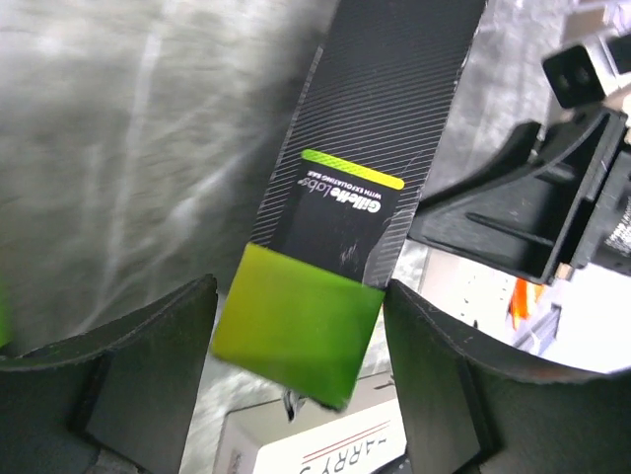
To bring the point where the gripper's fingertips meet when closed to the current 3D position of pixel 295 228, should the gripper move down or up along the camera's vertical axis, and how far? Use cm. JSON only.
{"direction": "up", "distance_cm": 2.2}

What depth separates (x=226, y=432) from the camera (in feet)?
0.711

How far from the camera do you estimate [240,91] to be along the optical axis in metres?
0.183

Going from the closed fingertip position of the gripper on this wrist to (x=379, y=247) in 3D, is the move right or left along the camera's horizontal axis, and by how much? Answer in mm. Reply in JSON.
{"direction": "right", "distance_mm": 29}

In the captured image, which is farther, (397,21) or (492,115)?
(492,115)

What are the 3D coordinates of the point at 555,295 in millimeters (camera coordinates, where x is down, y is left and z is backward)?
(108, -465, -736)

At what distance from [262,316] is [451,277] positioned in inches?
8.89

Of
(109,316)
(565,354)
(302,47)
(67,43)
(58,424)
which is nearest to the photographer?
(58,424)

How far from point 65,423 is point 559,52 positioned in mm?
311

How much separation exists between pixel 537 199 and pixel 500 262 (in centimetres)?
3.9

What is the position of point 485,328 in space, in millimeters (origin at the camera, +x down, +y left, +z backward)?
(90, -174, -389)

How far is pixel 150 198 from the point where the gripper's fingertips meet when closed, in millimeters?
75

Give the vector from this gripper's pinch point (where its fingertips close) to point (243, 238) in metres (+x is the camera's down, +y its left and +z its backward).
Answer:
(-0.018, 0.031, -0.053)

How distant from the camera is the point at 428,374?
3.55 inches

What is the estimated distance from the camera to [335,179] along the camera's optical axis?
0.463 feet

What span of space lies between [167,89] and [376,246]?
0.108 meters

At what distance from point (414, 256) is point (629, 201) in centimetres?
14.9

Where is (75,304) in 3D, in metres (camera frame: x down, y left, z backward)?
(0.026, 0.096, -0.153)

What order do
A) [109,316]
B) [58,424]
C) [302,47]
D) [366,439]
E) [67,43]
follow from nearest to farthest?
[58,424]
[67,43]
[109,316]
[302,47]
[366,439]

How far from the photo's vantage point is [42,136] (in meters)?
0.134

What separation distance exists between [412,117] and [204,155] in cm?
9.4

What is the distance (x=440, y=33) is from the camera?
0.144 metres

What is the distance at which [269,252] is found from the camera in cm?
14.0

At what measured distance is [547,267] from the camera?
208 millimetres

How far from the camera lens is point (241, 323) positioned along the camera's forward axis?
0.453 feet

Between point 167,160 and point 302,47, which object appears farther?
point 302,47
